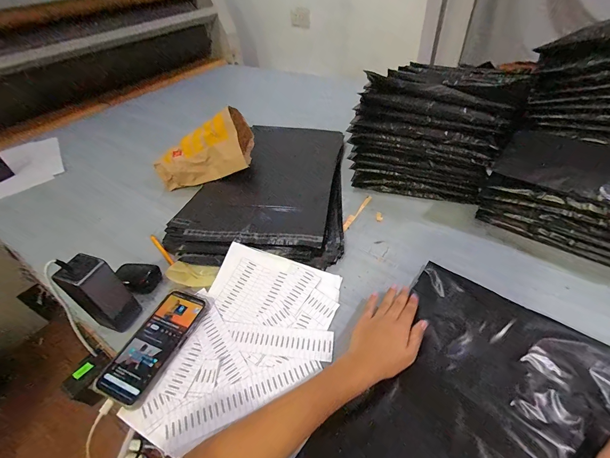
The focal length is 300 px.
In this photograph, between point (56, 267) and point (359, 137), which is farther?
point (359, 137)

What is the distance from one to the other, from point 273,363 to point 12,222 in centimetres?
109.5

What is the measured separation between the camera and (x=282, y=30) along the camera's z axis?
1.624 m

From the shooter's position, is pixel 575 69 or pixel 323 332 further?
pixel 575 69

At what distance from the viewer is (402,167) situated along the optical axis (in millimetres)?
636

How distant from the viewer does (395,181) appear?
66.2 centimetres

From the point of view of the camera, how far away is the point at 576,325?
45.1cm

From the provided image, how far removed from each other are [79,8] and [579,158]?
2143 mm

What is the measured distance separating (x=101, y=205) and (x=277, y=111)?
120.5 cm

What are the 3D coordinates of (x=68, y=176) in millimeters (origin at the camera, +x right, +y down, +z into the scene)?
(-780, -173, 979)

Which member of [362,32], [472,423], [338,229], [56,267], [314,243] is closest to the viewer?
[472,423]

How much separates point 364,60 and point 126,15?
1389 millimetres

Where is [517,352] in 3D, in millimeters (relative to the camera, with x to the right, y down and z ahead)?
(279, 161, 390)

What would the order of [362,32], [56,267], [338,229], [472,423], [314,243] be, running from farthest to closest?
[362,32] → [338,229] → [314,243] → [56,267] → [472,423]

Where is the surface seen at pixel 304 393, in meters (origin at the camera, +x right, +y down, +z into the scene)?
(-0.001, 0.189, 0.343)

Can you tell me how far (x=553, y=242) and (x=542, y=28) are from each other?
1854 mm

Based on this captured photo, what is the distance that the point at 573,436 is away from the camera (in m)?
0.329

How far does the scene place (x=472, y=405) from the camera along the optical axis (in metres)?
0.358

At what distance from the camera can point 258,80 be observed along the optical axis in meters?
1.763

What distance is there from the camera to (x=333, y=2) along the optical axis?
4.906ft

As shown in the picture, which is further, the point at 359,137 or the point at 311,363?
the point at 359,137

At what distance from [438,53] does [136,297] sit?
2338 mm

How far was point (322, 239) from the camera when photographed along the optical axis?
54.8cm
